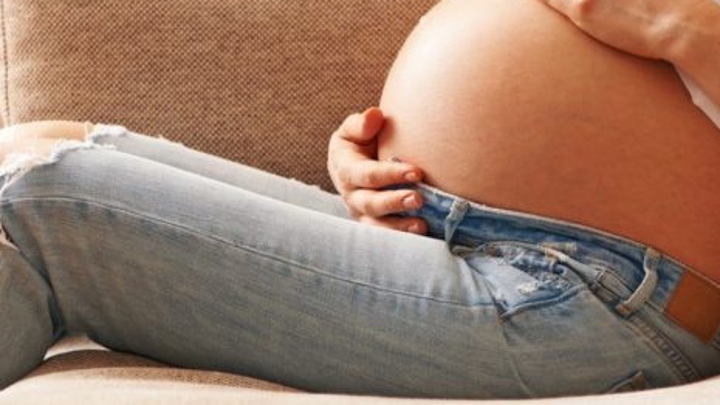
In this photo, of the textured fabric pillow seen at column 226, row 25 and the jeans waistband, the one closer to the camera is the jeans waistband.
Comparing pixel column 581, row 218 and pixel column 234, row 96, the more distant object is pixel column 234, row 96.
A straight line from the jeans waistband seen at column 595, row 263 to the textured fabric pillow seen at column 226, row 25 would be 0.50 m long.
The straight-line distance between the belt loop seen at column 643, row 286 and pixel column 581, row 218 is 0.07 m.
